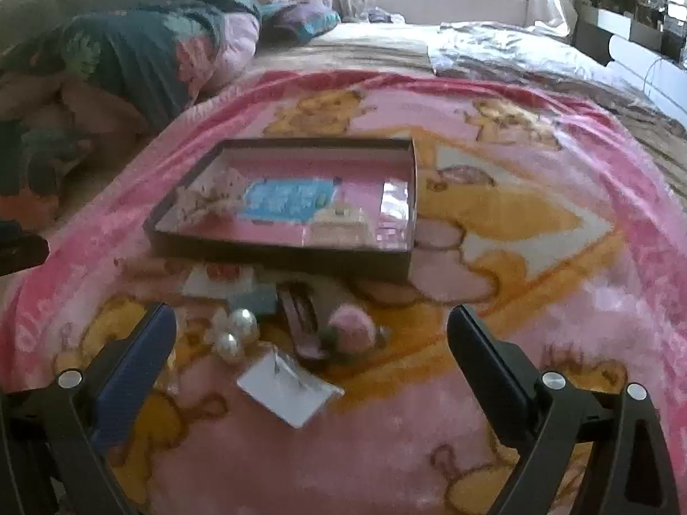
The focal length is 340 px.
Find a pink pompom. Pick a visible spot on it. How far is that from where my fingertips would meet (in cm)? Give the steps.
Where the fingertips would meet: pixel (313, 307), depth ≈ 12.9 cm
Pink pompom: pixel (356, 331), depth ≈ 24.3 cm
Forward = object depth − fingertip depth = 24.3 − 12.9 = 11.4 cm
Right of the fingertips ≈ 3.3 cm
Down from the fingertips ≈ 5.1 cm
Total distance = √(forward² + right² + down²) = √(11.4² + 3.3² + 5.1²) = 12.9 cm
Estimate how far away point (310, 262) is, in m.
0.33
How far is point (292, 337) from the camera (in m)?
0.25
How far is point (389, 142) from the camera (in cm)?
47.2
